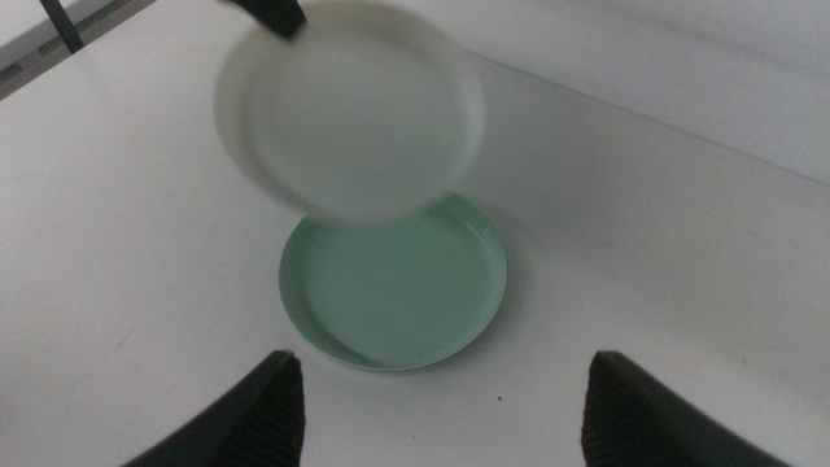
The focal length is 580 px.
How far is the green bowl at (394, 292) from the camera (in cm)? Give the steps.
Real span: about 17.9 cm
Edges: (285, 306), (506, 270)
Span in pixels = sqrt((506 - 285)^2 + (306 - 270)^2) = 224 px
Depth = focal length * real span / span in pixels = 580 * 17.9 / 224 = 46.3 cm
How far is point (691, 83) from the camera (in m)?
0.55
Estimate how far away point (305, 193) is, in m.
0.41
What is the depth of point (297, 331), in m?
0.47
